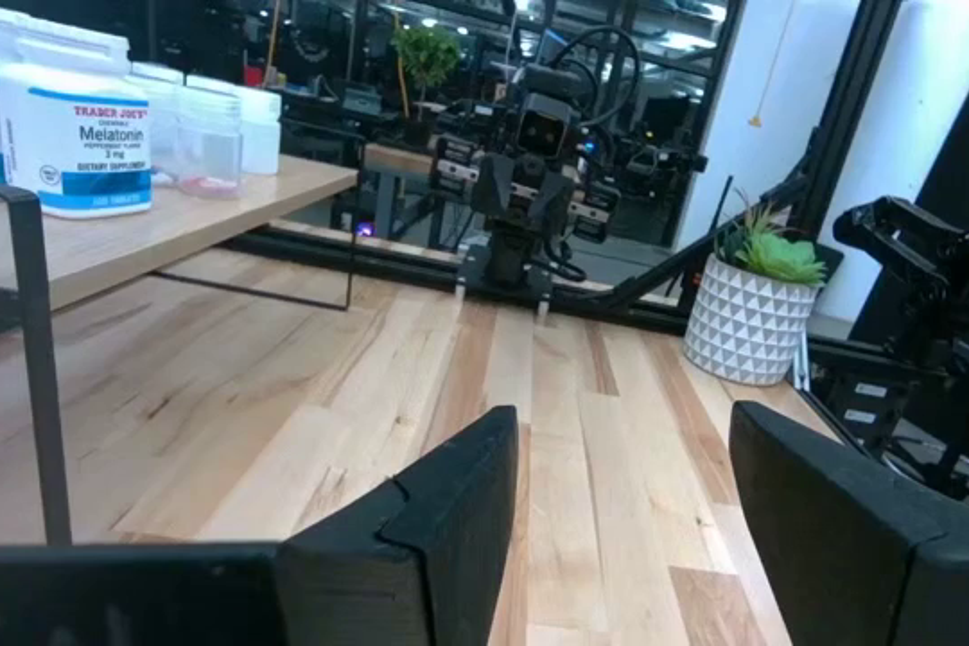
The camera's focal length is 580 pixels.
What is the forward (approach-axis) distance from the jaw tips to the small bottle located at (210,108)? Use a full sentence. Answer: Looking down the gripper's axis, the fingertips are behind the small bottle located at (210,108) by 27.7 cm.
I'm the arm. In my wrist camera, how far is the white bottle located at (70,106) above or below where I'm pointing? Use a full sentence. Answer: The gripper-frame vertical offset from the gripper line to the white bottle located at (70,106) comes out to 6.1 cm up.
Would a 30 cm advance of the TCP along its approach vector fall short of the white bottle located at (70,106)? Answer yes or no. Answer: No
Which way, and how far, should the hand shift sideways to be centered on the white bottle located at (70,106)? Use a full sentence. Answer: Compared with the fingertips, the white bottle located at (70,106) sits off to the side by 23.0 cm left.
